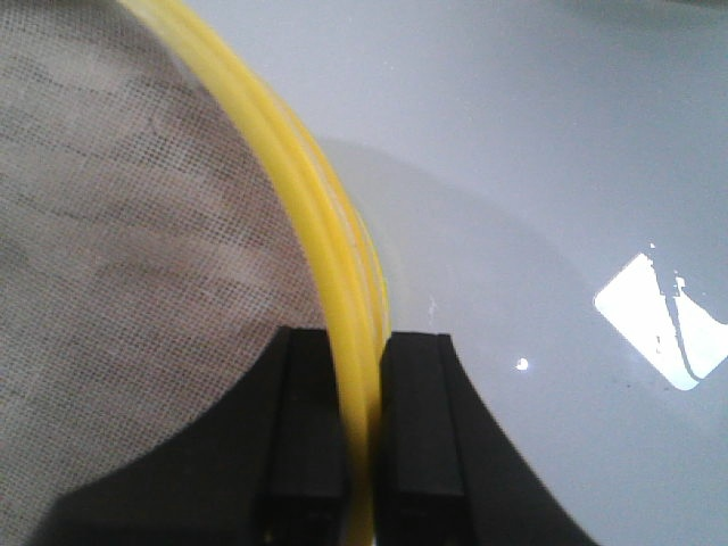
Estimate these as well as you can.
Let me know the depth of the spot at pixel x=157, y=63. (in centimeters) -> I'd say 13.5 centimeters.
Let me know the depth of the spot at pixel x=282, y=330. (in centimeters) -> I'd say 11.0 centimeters.
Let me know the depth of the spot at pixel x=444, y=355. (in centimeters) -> I'd say 10.6 centimeters.
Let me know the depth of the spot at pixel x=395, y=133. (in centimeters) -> I'd say 25.4 centimeters.
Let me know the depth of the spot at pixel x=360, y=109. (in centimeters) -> I'd say 25.6 centimeters.
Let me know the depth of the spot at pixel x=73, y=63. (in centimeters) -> I'd say 14.0 centimeters.
